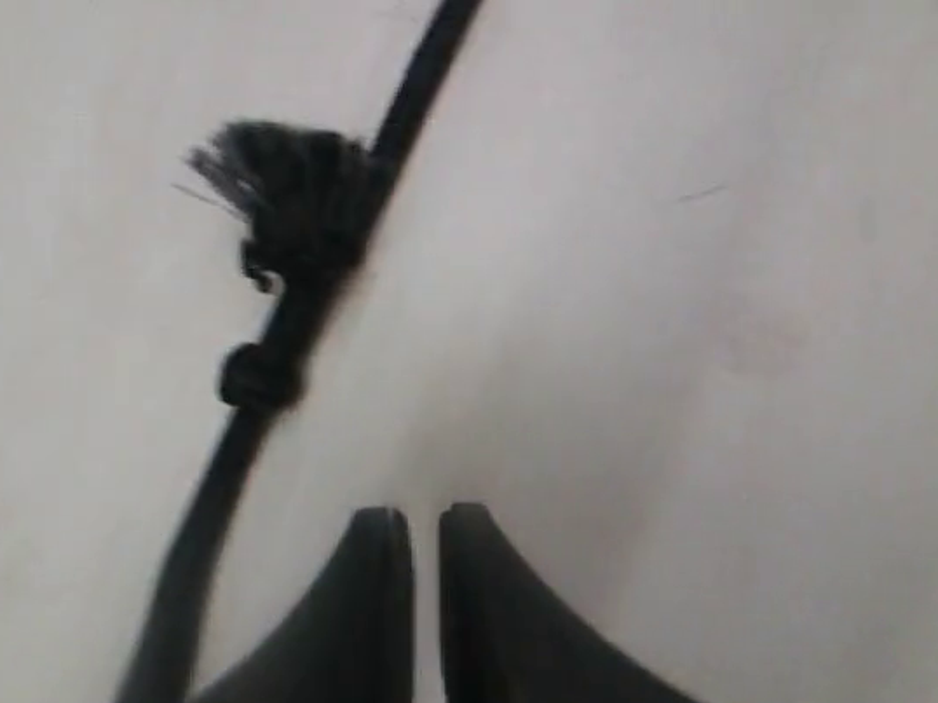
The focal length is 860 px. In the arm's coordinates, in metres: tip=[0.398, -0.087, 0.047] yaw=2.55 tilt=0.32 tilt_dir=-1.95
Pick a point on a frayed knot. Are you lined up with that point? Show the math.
Frayed knot: at (292, 185)
Spot straight below the gripper: (452, 490)
Gap right in the image ≈ -0.038 m
Gap up in the image ≈ 0.074 m
Image right, in the arm's axes = (cos(yaw), sin(yaw)) = (cos(2.55), sin(2.55)) = (-0.830, 0.558)
Image up, in the arm's axes = (-sin(yaw), cos(yaw)) = (-0.558, -0.830)
Move = gap right × image right + gap up × image up = -0.038 × (-0.830, 0.558) + 0.074 × (-0.558, -0.830) = (-0.010, -0.083) m
Goal = tip + move = (0.398, -0.087) + (-0.010, -0.083) = (0.388, -0.170) m
Length of the move = √((-0.010)² + (-0.083)²) = 0.084 m
Lined up (within 0.02 m)? 0.084 ≥ 0.02, so no
